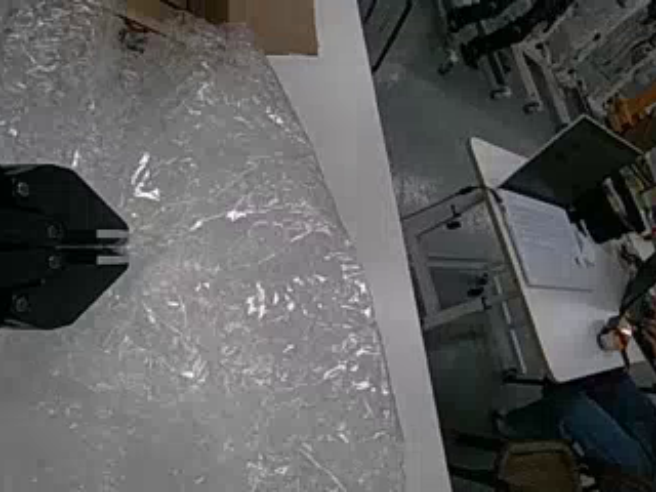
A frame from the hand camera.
(1) Find the real distance, not the image one, between the surface at (x=367, y=78) and the surface at (x=501, y=99).
Solution: 3.23 meters.
(2) At what distance from the camera does the surface at (x=423, y=72) appear?
Solution: 2.84 meters.
(3) what depth is the surface at (x=484, y=372) at
Solution: 2.07 meters.
(4) Depth to the surface at (x=525, y=187), please.
Solution: 1.12 meters.
(5) Is the camera closer to the surface at (x=298, y=60) than to the surface at (x=367, y=78)? Answer yes or no.
Solution: Yes.
(6) Quick one: depth of the surface at (x=501, y=99)?
Solution: 3.51 meters.
